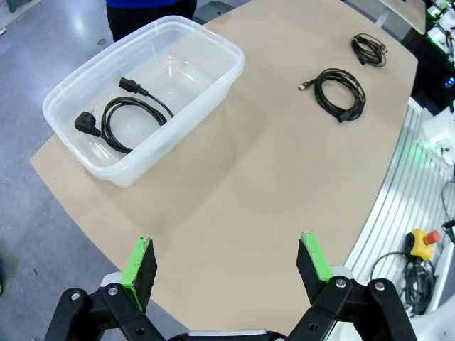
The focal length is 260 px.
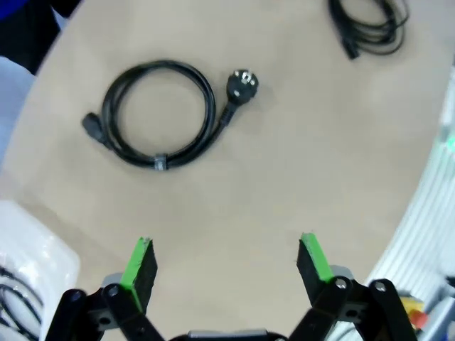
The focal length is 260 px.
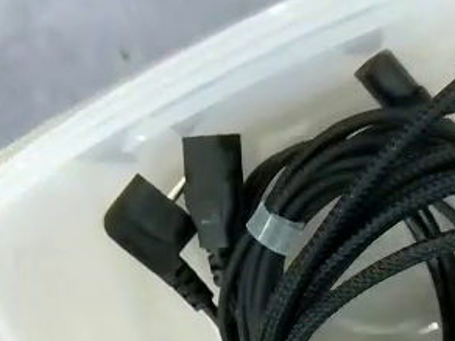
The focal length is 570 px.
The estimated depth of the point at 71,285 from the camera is 8.9 inches.
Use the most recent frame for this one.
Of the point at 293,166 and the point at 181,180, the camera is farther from the point at 181,180.
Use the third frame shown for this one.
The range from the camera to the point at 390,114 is 7.8 inches.
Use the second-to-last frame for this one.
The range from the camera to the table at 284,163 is 12.4 inches.
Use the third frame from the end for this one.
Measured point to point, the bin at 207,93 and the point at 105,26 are 82.5 inches apart.
